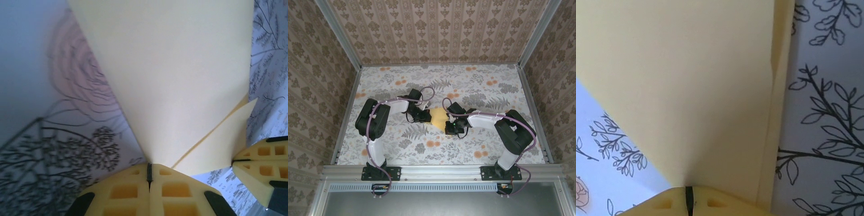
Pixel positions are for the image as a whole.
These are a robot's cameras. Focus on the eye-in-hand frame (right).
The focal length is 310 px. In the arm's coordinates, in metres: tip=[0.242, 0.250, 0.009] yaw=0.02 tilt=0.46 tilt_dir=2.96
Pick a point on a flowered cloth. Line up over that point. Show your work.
Flowered cloth: pixel (861, 92)
Going straight down, the gripper lands at: (692, 200)
Error right in the image ~ 0.040 m
Error up in the image ~ 0.041 m
Image right, in the arm's axes = (cos(yaw), sin(yaw)) = (cos(0.02), sin(0.02)) = (1.000, 0.020)
Image up, in the arm's axes = (-sin(yaw), cos(yaw)) = (-0.020, 1.000)
Move = error right * image right + error up * image up = 0.040 * (1.000, 0.020) + 0.041 * (-0.020, 1.000) = (0.039, 0.042) m
Goal = tip + move = (0.242, 0.250) + (0.039, 0.042) = (0.281, 0.292) m
Length of the move = sqrt(0.039**2 + 0.042**2) = 0.057 m
Lined up to begin with (within 0.02 m)? 0.057 >= 0.02, so no
